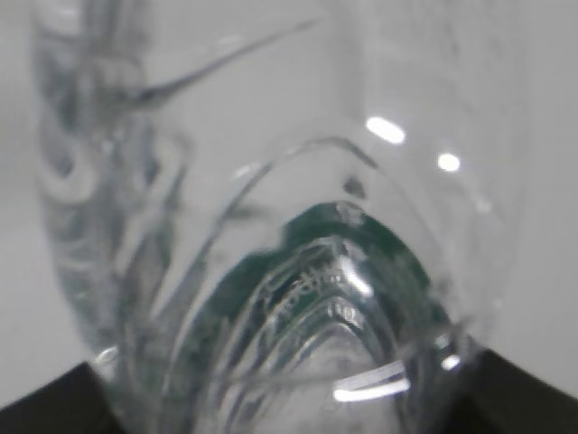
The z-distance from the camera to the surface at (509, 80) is 36.6 centimetres.
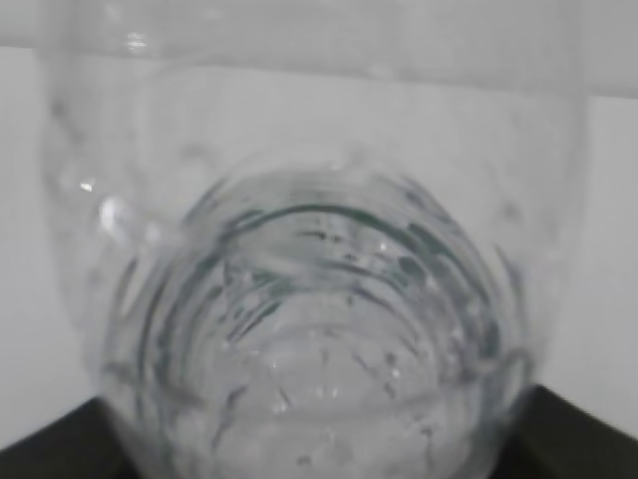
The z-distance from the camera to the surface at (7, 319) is 23.9 centimetres.
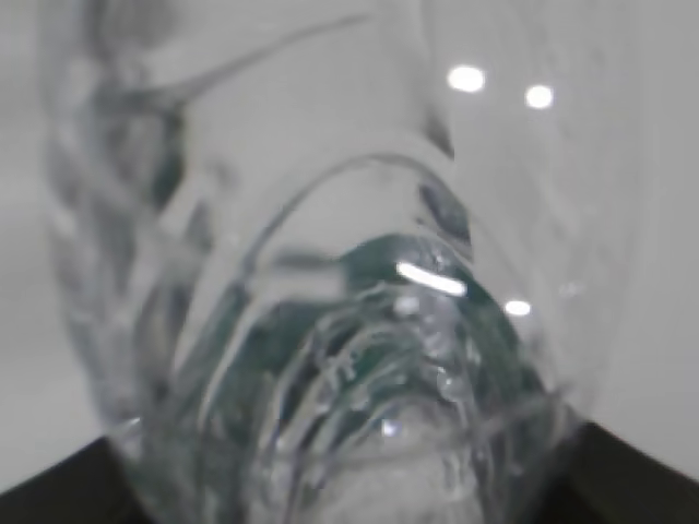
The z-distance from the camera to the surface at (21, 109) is 24.3 centimetres.
